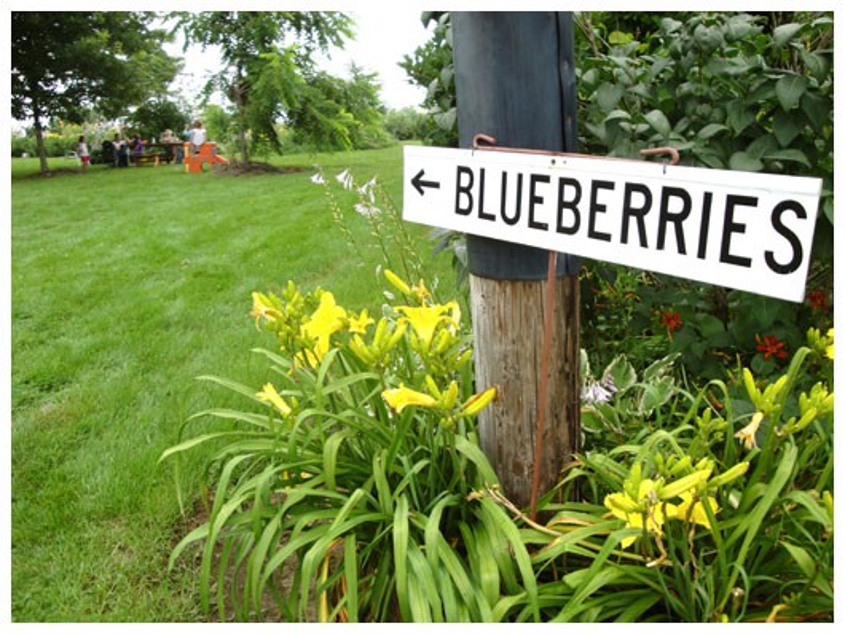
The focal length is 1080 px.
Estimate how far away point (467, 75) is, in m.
2.398
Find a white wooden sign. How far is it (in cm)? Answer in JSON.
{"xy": [624, 214], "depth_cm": 220.3}
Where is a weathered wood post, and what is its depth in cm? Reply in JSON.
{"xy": [506, 271], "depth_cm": 247.6}
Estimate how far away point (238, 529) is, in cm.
269.7
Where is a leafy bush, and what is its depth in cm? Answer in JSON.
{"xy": [711, 128], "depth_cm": 268.0}
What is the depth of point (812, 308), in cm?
314.9
